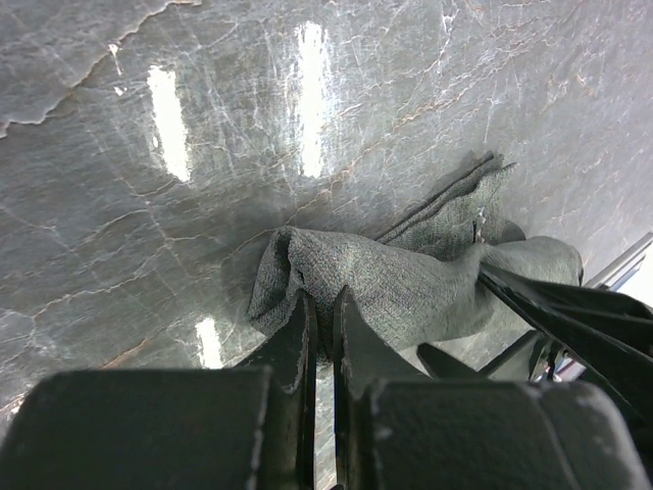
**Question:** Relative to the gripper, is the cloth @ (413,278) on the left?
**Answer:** Nope

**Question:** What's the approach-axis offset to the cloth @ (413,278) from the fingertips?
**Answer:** Roughly 0.9 in ahead of the tips.

